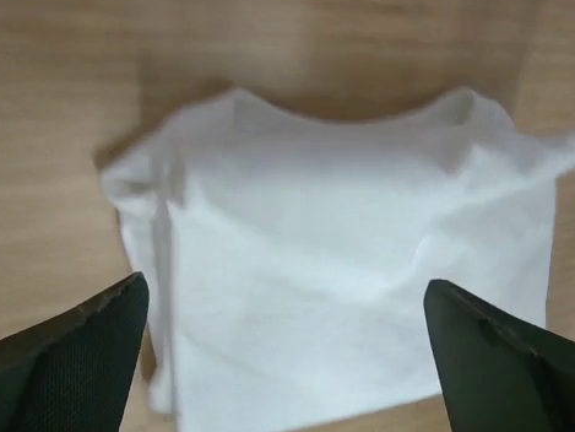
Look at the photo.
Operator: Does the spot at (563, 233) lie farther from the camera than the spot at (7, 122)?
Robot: yes
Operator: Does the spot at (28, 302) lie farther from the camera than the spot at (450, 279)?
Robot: no
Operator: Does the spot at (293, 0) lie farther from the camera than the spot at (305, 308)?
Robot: no
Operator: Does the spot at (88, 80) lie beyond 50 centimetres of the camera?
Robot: no
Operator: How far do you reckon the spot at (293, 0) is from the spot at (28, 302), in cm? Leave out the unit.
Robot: 19.8
